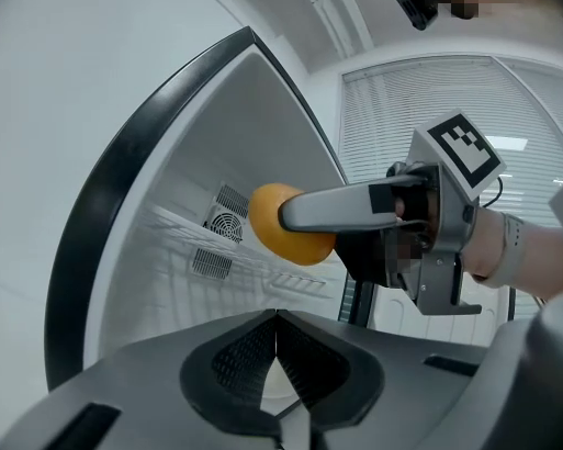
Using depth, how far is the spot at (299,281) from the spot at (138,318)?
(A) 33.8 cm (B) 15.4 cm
A
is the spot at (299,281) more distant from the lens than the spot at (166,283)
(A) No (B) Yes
B
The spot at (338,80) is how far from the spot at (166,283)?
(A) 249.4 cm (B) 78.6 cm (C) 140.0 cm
C
